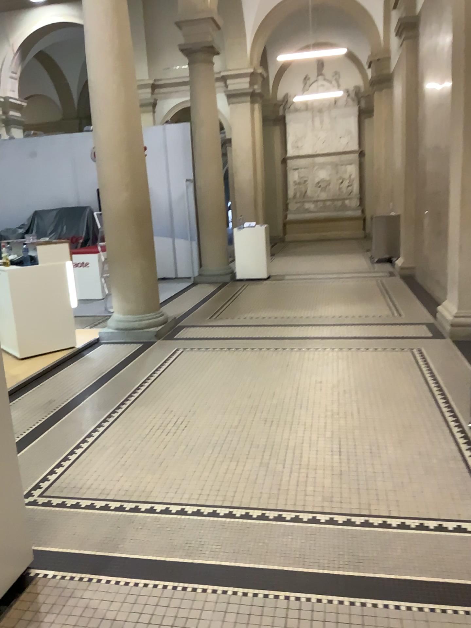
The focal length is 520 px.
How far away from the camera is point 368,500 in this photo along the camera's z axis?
2562mm

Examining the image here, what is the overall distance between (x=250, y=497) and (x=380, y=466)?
769 mm

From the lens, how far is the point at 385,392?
156 inches

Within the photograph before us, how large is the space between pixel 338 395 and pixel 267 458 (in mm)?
1110

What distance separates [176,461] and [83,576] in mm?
984

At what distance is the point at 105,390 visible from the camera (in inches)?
171

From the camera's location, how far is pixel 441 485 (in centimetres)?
265

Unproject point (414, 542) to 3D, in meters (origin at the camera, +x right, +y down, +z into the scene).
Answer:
(0.77, 1.01, 2.24)

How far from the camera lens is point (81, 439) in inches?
135

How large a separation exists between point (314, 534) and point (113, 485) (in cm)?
113

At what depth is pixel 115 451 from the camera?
3246 millimetres

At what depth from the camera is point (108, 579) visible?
2.13 m

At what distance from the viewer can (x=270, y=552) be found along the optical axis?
223 cm

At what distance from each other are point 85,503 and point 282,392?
72.3 inches

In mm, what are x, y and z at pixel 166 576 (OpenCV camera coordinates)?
(-274, 1092, 2119)

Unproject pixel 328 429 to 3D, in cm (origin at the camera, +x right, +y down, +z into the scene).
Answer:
(61, 79, 339)

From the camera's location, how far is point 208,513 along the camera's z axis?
100 inches
